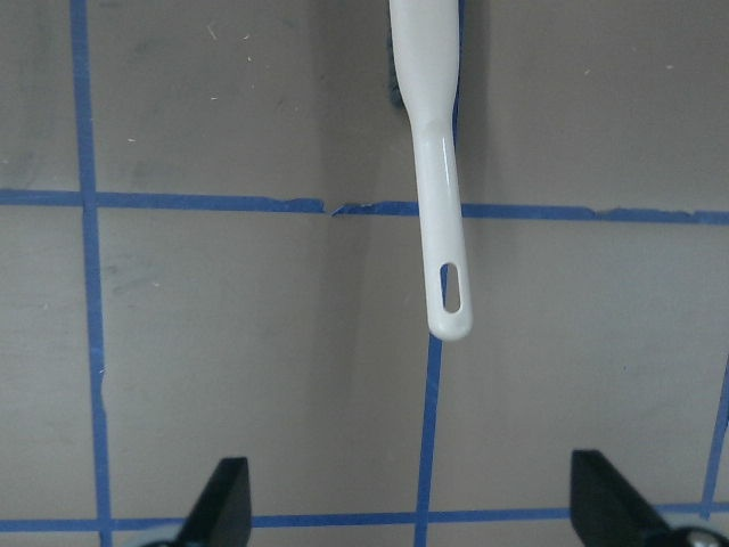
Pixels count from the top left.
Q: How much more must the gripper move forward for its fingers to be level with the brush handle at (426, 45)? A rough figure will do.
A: Around 0.14 m
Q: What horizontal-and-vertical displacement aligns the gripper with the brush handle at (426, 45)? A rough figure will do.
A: Right by 0.02 m / up by 0.17 m
